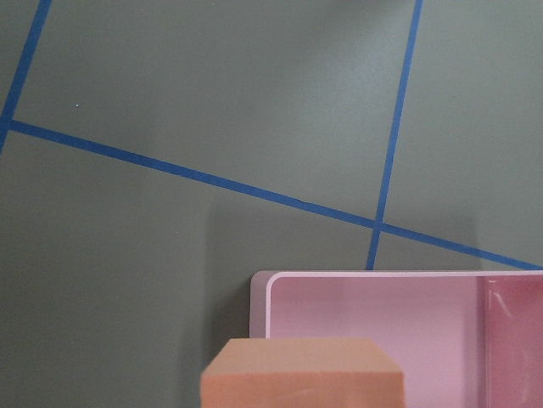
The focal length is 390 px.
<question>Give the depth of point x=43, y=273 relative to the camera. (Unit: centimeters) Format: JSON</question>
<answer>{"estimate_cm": 37.4}</answer>
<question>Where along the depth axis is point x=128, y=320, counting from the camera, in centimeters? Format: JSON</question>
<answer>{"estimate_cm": 39.1}</answer>
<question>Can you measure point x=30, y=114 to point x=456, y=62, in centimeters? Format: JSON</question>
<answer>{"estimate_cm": 50.0}</answer>
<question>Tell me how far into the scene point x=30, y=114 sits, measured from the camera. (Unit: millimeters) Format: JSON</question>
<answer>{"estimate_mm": 379}</answer>
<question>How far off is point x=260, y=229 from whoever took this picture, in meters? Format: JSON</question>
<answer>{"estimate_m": 0.431}</answer>
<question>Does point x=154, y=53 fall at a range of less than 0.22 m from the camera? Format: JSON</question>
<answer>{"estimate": false}</answer>
